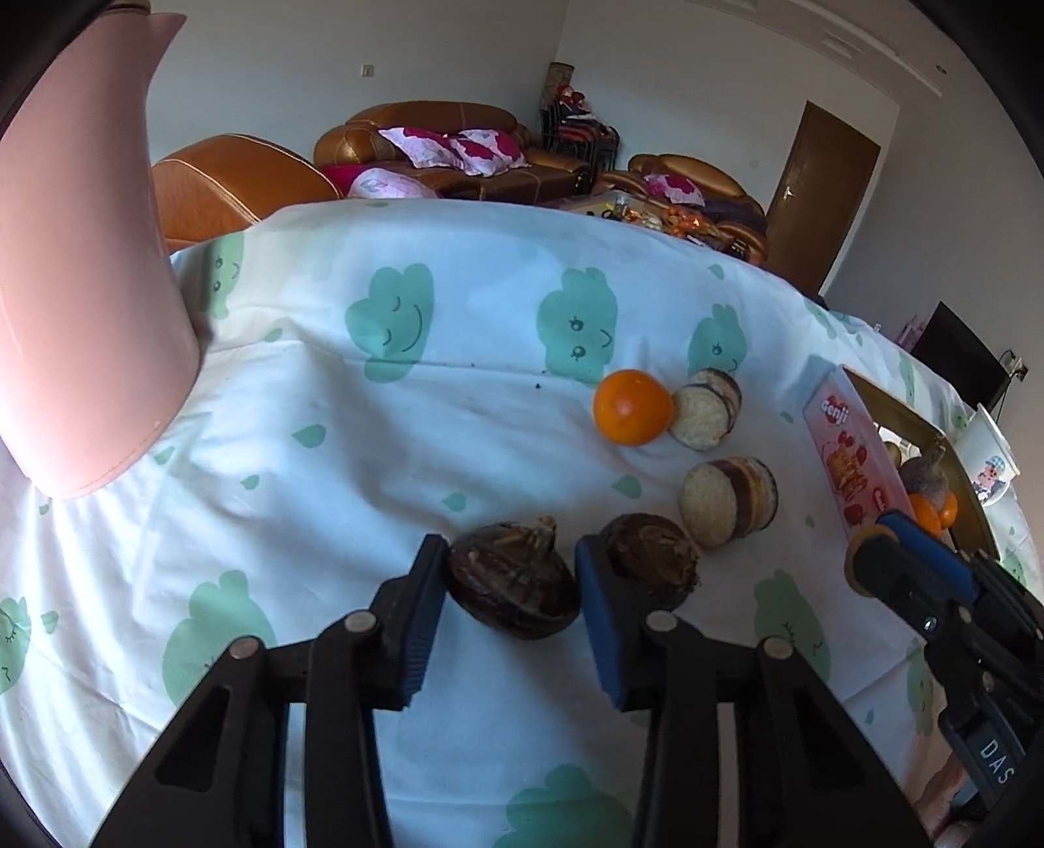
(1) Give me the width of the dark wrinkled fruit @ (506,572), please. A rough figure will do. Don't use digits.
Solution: Thirty-two millimetres.
